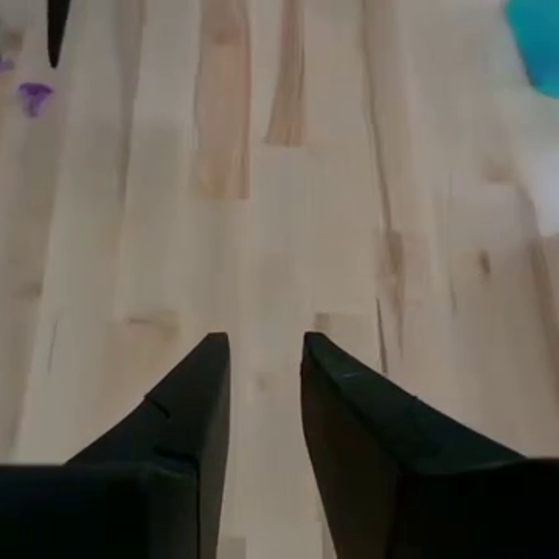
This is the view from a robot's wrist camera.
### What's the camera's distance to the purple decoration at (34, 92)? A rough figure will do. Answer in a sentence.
The range from the camera to the purple decoration at (34, 92) is 373 mm.

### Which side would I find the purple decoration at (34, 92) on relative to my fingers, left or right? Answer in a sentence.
To line up with the purple decoration at (34, 92), the gripper must shift left.

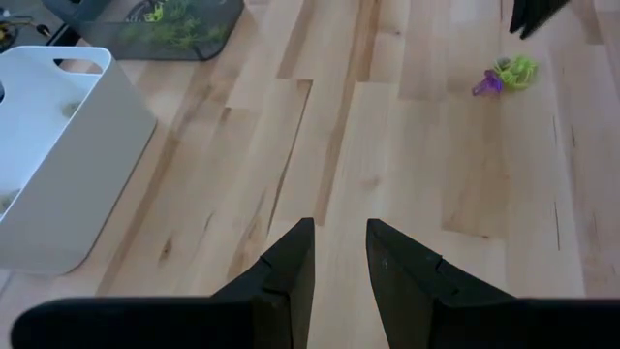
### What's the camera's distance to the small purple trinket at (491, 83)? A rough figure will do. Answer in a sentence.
The range from the camera to the small purple trinket at (491, 83) is 284 mm.

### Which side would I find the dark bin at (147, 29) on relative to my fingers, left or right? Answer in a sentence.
To line up with the dark bin at (147, 29), the gripper must shift left.

